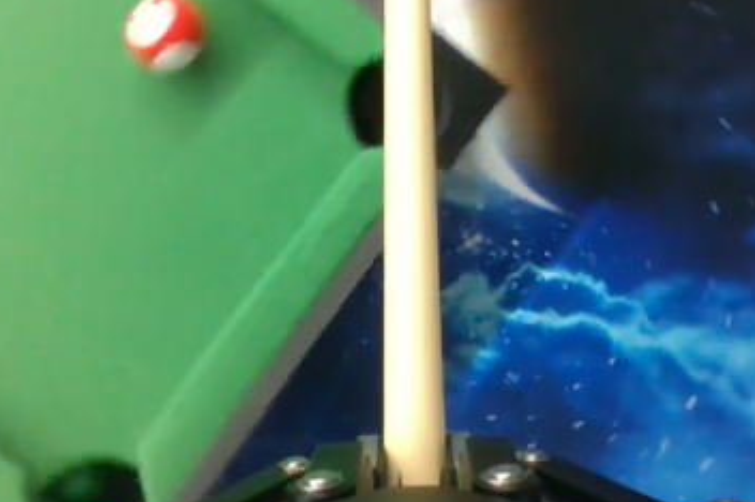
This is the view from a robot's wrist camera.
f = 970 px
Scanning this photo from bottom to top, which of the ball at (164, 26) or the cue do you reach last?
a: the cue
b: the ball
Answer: b: the ball
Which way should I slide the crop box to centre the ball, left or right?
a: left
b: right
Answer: a: left
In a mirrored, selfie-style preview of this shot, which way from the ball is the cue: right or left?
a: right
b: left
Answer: b: left
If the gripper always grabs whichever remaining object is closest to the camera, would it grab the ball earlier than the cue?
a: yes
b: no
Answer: b: no
